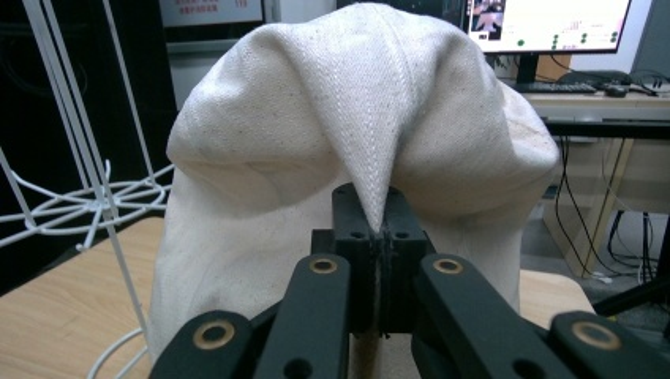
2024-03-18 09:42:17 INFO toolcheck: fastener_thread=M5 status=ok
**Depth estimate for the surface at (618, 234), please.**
154.5 cm.

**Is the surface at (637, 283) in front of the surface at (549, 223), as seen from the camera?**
Yes.

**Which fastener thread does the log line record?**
M5 thread

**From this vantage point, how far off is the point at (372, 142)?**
9.3 cm.

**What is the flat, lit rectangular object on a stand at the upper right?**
It is a computer monitor.

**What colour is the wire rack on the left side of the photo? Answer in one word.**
White

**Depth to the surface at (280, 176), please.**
13.0 cm.

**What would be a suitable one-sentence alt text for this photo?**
A black robotic gripper pinches a fold of pale canvas fabric in a cluttered workspace.

